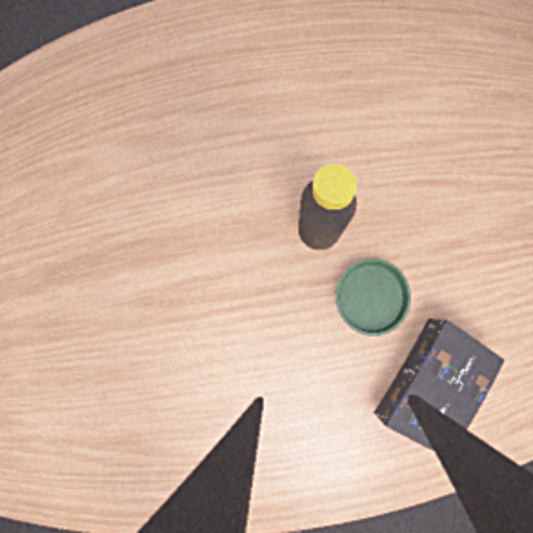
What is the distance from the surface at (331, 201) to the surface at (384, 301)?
approx. 0.160 m
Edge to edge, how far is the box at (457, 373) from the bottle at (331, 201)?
approx. 0.129 m
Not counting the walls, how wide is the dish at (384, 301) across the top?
approx. 0.072 m
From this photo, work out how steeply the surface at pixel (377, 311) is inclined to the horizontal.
approx. 0°
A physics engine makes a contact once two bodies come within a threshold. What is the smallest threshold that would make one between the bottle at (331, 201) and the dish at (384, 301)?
approx. 0.028 m
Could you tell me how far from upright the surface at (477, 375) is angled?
approx. 90°
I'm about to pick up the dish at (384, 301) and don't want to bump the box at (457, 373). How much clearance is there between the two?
approx. 0.027 m
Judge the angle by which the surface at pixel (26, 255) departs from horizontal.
approx. 0°
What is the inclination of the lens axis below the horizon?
approx. 81°
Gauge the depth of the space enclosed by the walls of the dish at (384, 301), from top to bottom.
approx. 0.012 m
